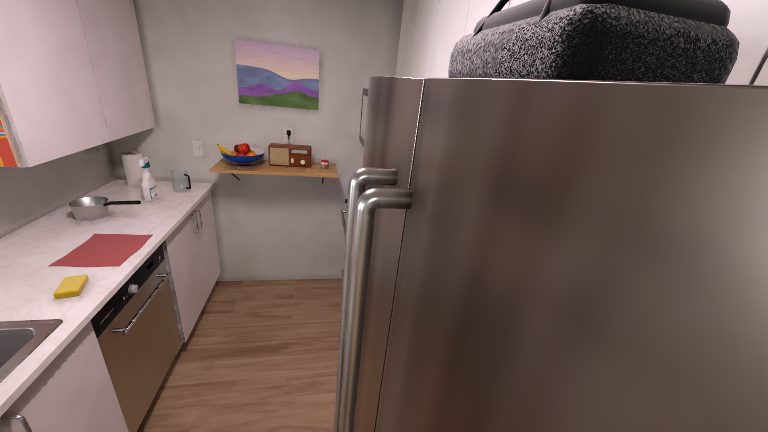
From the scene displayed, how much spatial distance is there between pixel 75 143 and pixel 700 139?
2.070 meters

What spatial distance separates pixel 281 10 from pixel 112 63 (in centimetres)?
102.1

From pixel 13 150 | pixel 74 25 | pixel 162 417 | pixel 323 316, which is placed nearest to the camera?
pixel 13 150

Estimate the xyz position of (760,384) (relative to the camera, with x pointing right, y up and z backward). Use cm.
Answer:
(8.3, -3.7, -6.8)

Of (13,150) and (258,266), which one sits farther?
(258,266)

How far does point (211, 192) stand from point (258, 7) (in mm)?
1350

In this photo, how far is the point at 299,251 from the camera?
2.782 m

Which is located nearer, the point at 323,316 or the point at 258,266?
the point at 323,316

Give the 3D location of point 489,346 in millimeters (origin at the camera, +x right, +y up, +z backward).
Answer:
(55, -68, -163)

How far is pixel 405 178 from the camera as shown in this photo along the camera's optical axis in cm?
38.0

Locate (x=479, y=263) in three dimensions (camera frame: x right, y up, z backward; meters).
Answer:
(0.053, -0.026, -0.173)

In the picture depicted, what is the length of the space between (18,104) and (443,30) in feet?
5.626

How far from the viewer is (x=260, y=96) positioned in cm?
220.5

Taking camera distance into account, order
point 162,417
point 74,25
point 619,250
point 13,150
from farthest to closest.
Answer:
1. point 162,417
2. point 74,25
3. point 13,150
4. point 619,250

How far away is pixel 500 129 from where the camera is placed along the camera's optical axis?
15.5 centimetres

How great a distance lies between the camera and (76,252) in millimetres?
1403

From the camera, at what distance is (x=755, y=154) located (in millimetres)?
68

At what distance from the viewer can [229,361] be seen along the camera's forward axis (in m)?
2.020

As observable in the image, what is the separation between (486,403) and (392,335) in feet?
0.779

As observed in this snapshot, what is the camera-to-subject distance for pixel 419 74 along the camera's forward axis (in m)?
1.732

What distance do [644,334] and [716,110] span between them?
2.44 inches

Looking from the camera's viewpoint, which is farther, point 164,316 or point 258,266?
point 258,266

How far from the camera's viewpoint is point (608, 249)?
100 millimetres
